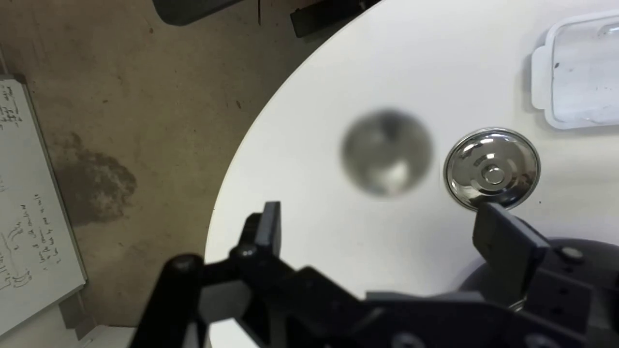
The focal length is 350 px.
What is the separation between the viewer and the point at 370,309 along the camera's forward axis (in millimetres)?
86

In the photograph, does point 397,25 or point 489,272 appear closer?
point 397,25

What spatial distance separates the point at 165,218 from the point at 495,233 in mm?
1618

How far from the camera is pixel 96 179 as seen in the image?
1611 millimetres

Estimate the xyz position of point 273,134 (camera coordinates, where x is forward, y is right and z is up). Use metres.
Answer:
(0.435, -0.045, 0.051)

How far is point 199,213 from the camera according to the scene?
153.7 centimetres

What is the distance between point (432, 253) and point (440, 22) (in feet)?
0.851

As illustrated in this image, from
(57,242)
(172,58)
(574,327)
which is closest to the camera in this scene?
(574,327)

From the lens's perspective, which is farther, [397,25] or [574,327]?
[397,25]

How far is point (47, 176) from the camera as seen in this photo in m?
1.620

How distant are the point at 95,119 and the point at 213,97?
571mm

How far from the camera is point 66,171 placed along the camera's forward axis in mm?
1639

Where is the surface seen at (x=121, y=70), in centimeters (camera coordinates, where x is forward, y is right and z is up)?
(144.1, -76.4, 42.8)

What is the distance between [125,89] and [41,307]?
1032 millimetres

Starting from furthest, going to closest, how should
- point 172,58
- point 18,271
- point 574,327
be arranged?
1. point 18,271
2. point 172,58
3. point 574,327

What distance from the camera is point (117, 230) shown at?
5.460 ft

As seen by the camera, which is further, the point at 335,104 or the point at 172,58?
the point at 172,58

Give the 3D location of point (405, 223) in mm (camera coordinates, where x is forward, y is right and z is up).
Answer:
(428, 116, -58)

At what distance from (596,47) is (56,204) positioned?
6.480ft

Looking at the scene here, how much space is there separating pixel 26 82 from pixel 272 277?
6.434 ft

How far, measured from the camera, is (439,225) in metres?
0.419

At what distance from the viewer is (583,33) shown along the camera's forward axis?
1.088ft

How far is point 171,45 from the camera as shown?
1.366 m
